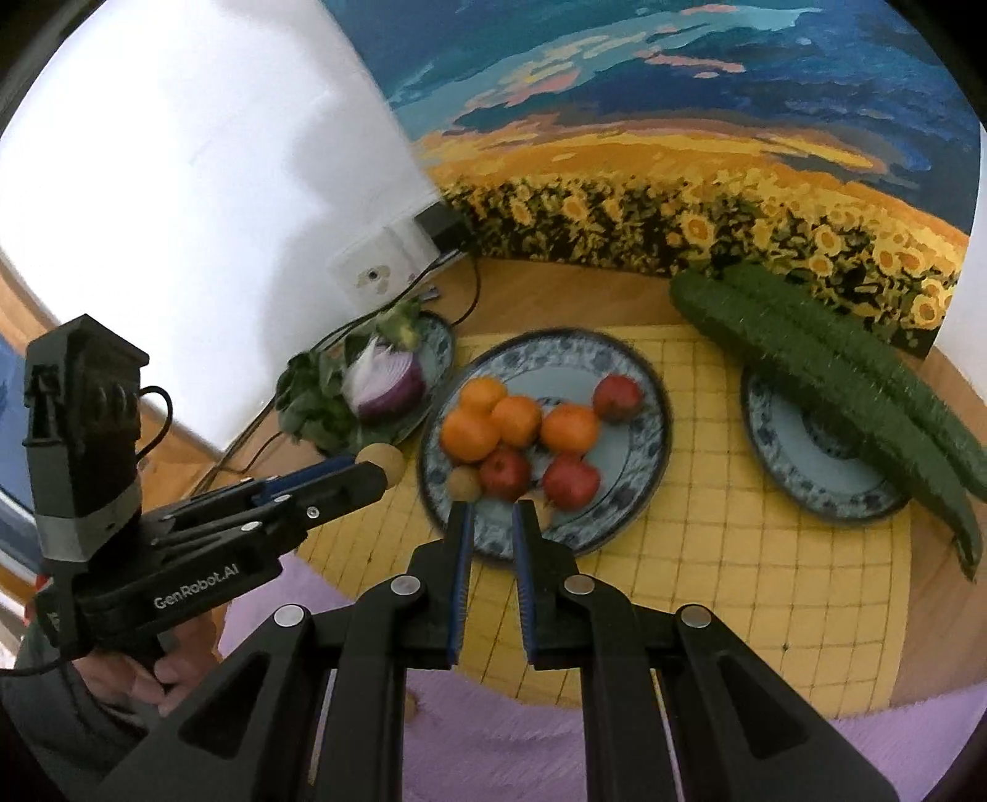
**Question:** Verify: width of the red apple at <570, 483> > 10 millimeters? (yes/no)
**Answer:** Yes.

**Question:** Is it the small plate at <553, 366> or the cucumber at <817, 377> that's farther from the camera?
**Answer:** The small plate.

